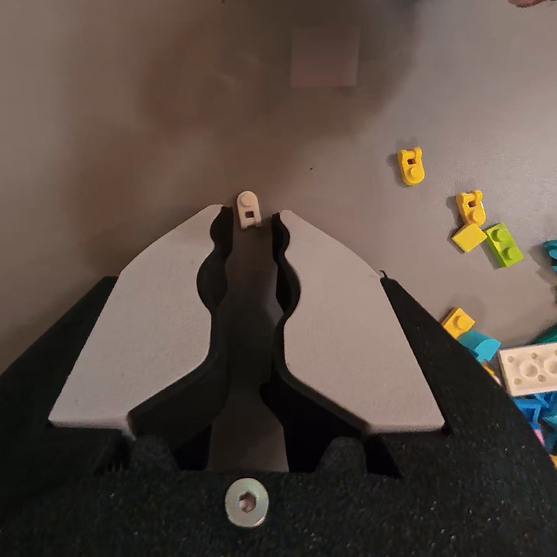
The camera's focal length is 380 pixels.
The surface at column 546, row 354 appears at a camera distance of 15 centimeters.
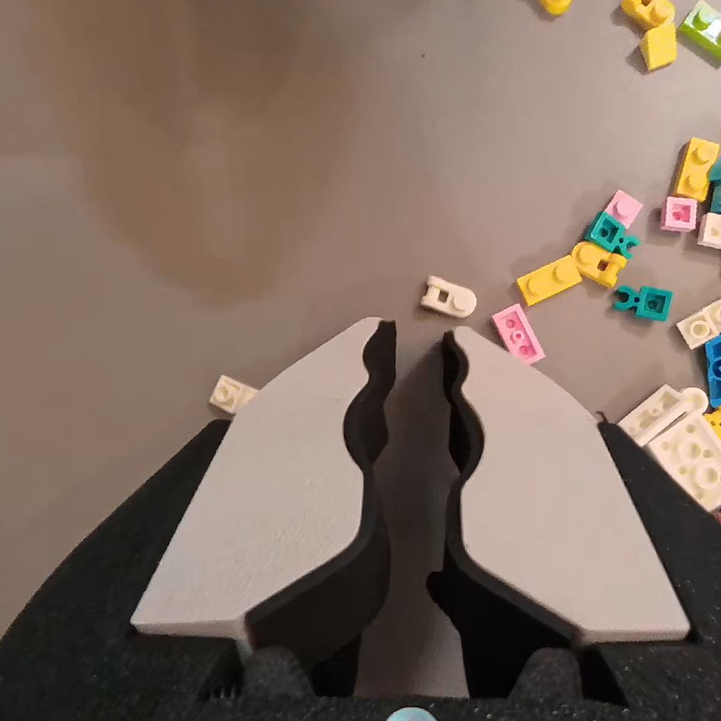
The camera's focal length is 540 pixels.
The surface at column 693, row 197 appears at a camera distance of 14 centimeters.
